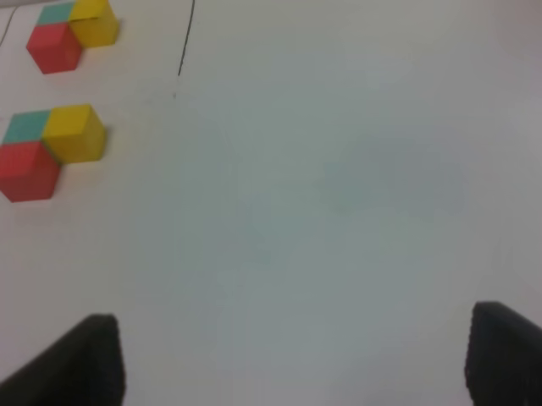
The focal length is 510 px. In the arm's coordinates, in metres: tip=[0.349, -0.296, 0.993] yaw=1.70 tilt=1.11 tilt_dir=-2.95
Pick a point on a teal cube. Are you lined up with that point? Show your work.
Teal cube: pixel (27, 126)
Spot straight below the gripper: below the image
Error right in the image ~ -0.225 m
Error up in the image ~ 0.292 m
Image right, in the arm's axes = (cos(yaw), sin(yaw)) = (cos(1.70), sin(1.70)) = (-0.129, 0.992)
Image up, in the arm's axes = (-sin(yaw), cos(yaw)) = (-0.992, -0.129)
Move = error right * image right + error up * image up = -0.225 * (-0.129, 0.992) + 0.292 * (-0.992, -0.129) = (-0.261, -0.261) m
New position = tip + move = (0.349, -0.296) + (-0.261, -0.261) = (0.088, -0.557) m
Length of the move = sqrt((-0.261)**2 + (-0.261)**2) = 0.369 m
Lined up (within 0.02 m)? 0.369 >= 0.02, so no
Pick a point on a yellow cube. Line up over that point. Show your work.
Yellow cube: pixel (74, 131)
Spot straight below the gripper: below the image
Error right in the image ~ -0.180 m
Error up in the image ~ 0.278 m
Image right, in the arm's axes = (cos(yaw), sin(yaw)) = (cos(1.70), sin(1.70)) = (-0.129, 0.992)
Image up, in the arm's axes = (-sin(yaw), cos(yaw)) = (-0.992, -0.129)
Move = error right * image right + error up * image up = -0.180 * (-0.129, 0.992) + 0.278 * (-0.992, -0.129) = (-0.253, -0.214) m
New position = tip + move = (0.349, -0.296) + (-0.253, -0.214) = (0.096, -0.510) m
Length of the move = sqrt((-0.253)**2 + (-0.214)**2) = 0.331 m
Already lined up (within 0.02 m)? 0.331 >= 0.02, so no
